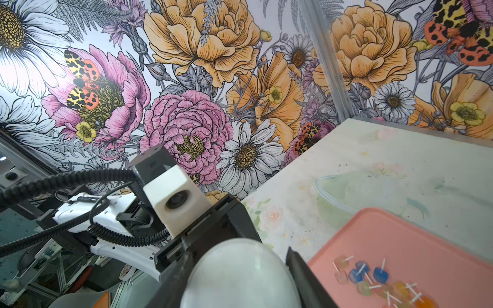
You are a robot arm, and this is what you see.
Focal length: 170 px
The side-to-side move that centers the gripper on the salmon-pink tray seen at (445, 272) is 33.2 cm to the right.
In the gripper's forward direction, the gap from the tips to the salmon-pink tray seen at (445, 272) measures 11.6 cm.
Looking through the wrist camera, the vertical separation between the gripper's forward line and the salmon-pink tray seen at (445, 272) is 18.8 cm down.
